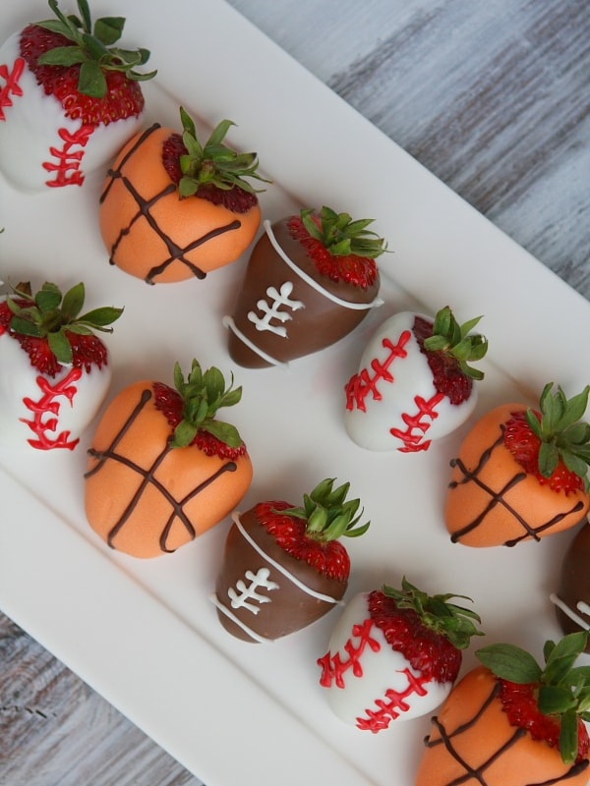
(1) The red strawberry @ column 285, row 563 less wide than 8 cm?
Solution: yes
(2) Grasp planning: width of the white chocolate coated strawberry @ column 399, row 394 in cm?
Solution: 4 cm
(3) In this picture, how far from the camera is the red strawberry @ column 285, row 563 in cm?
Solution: 32 cm
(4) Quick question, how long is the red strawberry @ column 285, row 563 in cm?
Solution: 5 cm
